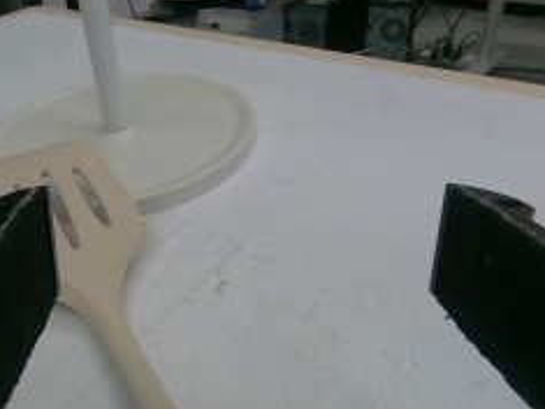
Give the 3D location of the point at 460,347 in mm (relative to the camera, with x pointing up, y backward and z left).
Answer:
(-59, -224, -76)

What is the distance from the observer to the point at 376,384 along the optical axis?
208mm

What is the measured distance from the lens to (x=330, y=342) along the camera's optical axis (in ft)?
0.736

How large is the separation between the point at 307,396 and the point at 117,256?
117mm

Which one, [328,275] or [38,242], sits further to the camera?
[328,275]

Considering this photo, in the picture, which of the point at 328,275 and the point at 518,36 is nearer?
the point at 328,275

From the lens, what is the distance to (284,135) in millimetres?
374

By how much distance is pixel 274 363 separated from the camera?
0.215 m

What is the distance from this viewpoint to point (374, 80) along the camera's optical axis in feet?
1.466

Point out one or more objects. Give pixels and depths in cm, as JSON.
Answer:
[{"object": "spatula", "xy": [100, 266], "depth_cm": 24.9}]

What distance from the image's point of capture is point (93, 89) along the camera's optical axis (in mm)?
427

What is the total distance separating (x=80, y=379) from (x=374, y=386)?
120 mm

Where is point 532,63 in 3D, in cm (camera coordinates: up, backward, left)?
(52.9, -205.0, -95.9)

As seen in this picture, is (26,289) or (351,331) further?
(351,331)

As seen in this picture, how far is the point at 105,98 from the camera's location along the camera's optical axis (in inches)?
13.58

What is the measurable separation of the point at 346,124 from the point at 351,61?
126 millimetres

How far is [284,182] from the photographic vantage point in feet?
1.062

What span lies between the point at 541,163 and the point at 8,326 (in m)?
0.335
